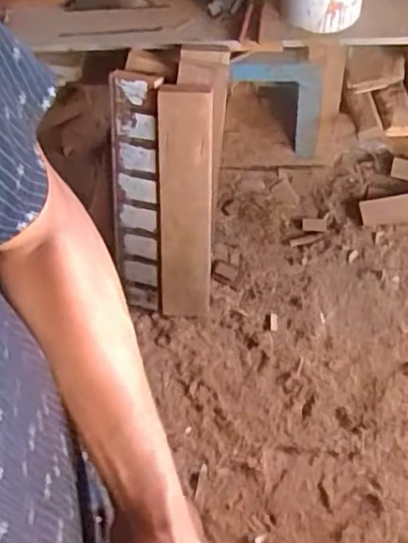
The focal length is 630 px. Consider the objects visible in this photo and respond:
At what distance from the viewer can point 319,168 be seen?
5.838ft

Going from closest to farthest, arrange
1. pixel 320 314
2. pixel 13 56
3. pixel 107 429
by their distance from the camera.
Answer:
1. pixel 13 56
2. pixel 107 429
3. pixel 320 314

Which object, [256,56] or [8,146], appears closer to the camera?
[8,146]

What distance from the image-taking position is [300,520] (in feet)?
4.690

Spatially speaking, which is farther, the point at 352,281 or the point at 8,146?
the point at 352,281

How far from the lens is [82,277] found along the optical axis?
47.2 cm

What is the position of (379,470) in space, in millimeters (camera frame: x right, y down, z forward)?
(386, 433, 1466)

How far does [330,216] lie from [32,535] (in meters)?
1.467

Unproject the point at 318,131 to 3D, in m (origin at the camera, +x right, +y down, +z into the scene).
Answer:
(0.311, -0.380, 1.688)

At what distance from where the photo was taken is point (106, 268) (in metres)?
0.487

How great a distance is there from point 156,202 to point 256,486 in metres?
0.666

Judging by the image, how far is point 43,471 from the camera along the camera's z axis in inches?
16.07

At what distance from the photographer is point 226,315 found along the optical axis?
1.620 m

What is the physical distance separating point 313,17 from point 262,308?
73.1 cm

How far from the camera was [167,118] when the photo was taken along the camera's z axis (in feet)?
4.267

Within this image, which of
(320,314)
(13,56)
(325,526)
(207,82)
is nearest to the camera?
(13,56)

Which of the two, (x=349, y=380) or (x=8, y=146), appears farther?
(x=349, y=380)

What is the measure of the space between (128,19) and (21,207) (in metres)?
1.193

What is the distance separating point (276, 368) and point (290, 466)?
0.220 metres

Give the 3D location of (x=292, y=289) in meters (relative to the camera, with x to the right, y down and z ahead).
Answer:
(0.226, 0.043, 1.646)

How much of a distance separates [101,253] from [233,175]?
1348 millimetres

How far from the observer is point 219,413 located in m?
1.502

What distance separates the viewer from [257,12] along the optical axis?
1.329 m
